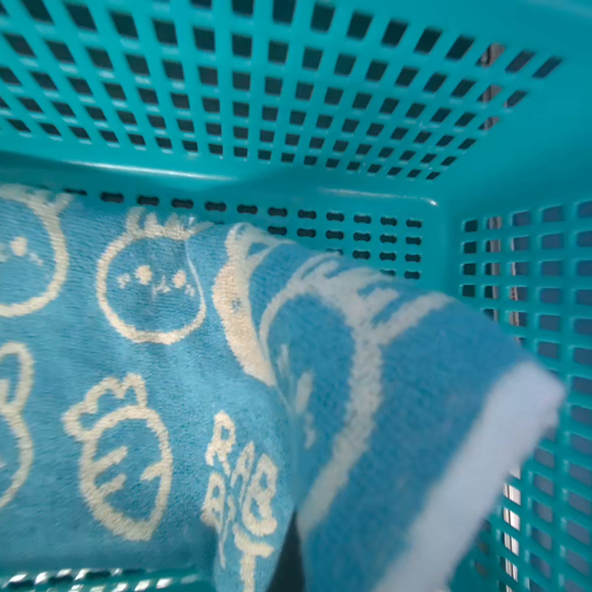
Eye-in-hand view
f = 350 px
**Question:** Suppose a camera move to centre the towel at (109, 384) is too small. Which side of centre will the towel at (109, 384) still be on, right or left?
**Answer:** Left.

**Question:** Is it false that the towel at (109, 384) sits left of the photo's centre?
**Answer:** No.

